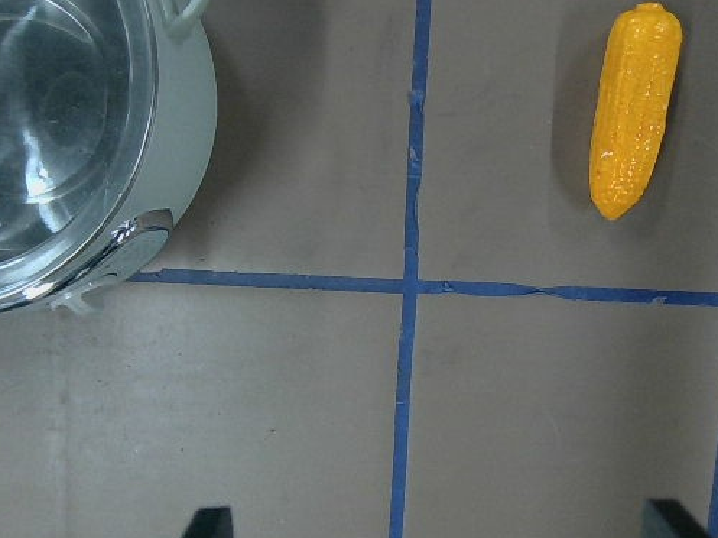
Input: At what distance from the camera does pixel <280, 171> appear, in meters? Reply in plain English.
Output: Relative to the camera, pixel <280, 171> sits at a depth of 0.462 meters.
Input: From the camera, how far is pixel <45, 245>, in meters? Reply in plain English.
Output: Pixel <45, 245> lies at roughly 0.346 meters from the camera.
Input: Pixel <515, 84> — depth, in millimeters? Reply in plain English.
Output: The depth of pixel <515, 84> is 450 millimeters.
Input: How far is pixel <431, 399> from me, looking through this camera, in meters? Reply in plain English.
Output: Along the camera's viewing axis, pixel <431, 399> is 0.478 meters out.
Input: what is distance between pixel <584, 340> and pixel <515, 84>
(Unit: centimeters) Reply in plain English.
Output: Measured point to point, pixel <584, 340> and pixel <515, 84> are 18.6 centimeters apart.
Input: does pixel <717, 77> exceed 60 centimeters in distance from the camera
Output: No.
